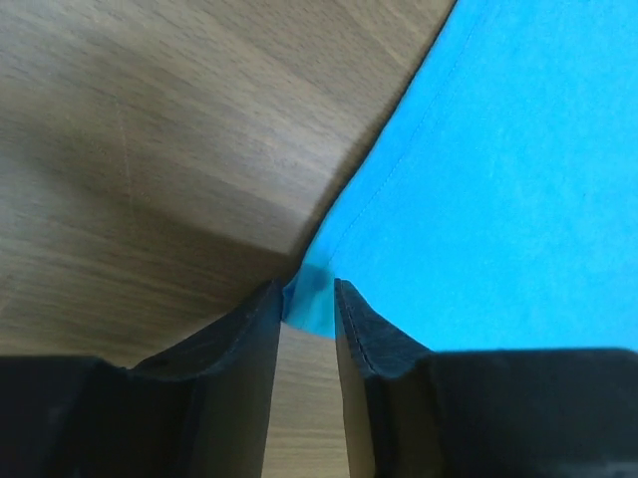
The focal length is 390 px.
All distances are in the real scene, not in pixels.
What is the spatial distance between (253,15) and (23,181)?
8.0 centimetres

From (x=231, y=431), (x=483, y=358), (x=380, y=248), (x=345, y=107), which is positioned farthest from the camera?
(x=380, y=248)

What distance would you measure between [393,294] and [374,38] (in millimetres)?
106

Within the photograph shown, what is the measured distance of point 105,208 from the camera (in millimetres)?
114

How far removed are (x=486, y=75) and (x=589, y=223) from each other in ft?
0.453

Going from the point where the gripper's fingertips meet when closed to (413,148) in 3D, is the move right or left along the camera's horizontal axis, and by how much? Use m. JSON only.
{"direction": "right", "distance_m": 0.043}

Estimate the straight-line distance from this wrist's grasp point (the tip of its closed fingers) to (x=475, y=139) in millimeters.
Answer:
100

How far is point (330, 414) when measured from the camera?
7.45 inches

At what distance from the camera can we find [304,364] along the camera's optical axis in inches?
6.73

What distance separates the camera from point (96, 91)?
10.4cm

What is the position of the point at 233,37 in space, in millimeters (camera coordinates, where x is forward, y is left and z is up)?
(115, 26, 62)

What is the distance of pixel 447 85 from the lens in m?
0.156

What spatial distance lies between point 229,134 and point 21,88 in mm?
54

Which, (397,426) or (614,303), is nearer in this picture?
(397,426)

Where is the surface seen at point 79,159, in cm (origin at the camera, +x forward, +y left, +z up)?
(10.7, 6.7, 2.4)

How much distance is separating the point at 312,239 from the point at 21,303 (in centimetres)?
9.4

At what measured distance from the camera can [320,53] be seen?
0.129m

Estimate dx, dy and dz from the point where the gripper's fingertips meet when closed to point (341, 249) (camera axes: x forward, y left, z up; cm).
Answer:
(0.8, -1.4, 1.4)

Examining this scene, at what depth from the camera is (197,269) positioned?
134mm

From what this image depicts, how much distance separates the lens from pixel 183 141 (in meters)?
0.118

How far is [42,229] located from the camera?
108 mm

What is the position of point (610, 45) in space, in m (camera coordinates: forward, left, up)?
(0.195, -0.146, 0.101)

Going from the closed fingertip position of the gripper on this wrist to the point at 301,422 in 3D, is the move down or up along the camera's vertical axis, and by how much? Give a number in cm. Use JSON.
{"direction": "down", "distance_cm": 6.7}

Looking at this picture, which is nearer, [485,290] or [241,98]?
[241,98]

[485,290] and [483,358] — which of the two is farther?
[485,290]

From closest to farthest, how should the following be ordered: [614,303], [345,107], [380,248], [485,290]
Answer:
[345,107] < [380,248] < [485,290] < [614,303]

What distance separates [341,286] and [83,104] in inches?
3.64
